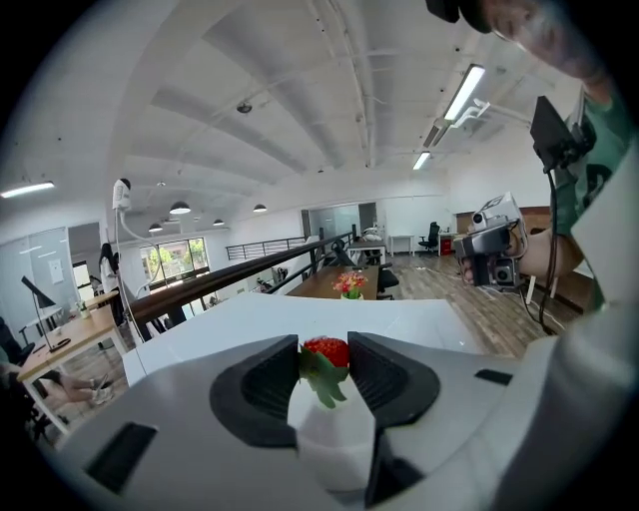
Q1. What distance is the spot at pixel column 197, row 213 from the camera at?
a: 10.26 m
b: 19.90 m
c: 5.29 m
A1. c

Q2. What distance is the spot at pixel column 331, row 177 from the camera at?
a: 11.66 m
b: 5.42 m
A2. b

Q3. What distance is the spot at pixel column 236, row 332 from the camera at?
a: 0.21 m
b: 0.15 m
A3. a

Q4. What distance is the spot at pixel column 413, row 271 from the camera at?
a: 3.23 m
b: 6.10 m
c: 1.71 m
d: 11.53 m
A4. a

